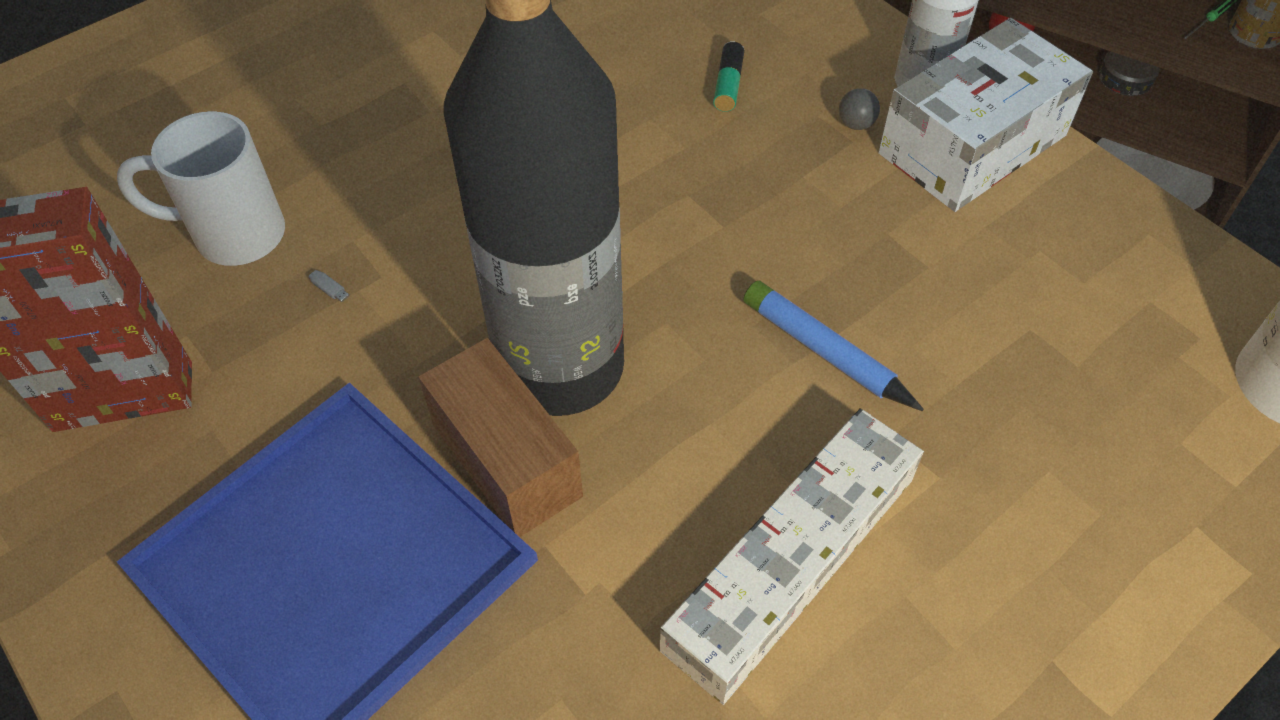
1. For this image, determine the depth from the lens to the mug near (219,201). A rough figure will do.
753mm.
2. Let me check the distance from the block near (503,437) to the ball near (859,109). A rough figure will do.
401mm.
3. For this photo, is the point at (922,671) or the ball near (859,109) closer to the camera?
The point at (922,671).
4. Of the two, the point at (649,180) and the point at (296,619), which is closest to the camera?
The point at (296,619).
